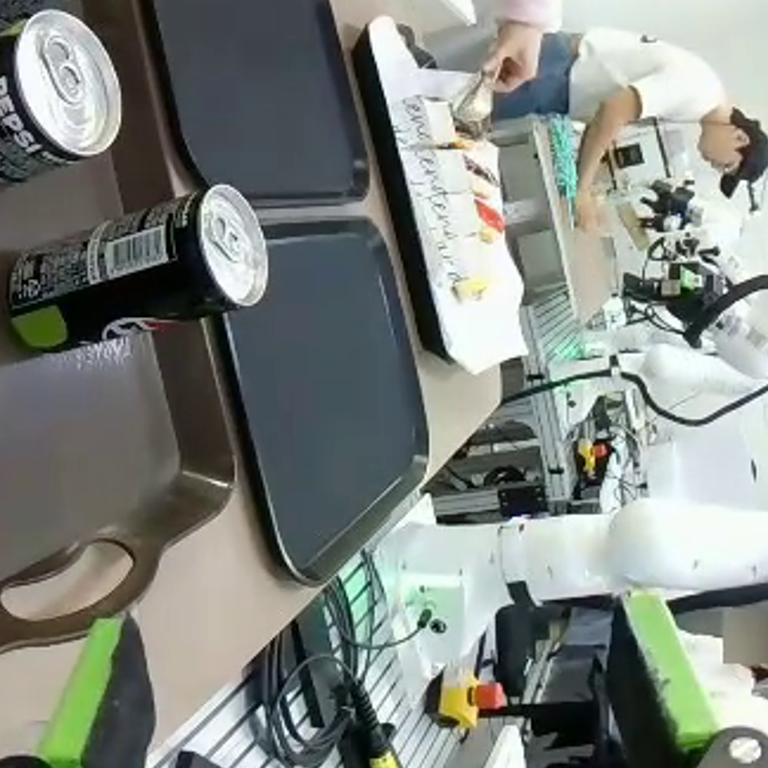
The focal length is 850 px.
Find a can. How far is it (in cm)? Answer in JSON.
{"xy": [186, 259], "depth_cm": 32.7}
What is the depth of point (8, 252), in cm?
38.4
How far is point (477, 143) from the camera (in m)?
1.050
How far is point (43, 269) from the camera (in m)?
0.365
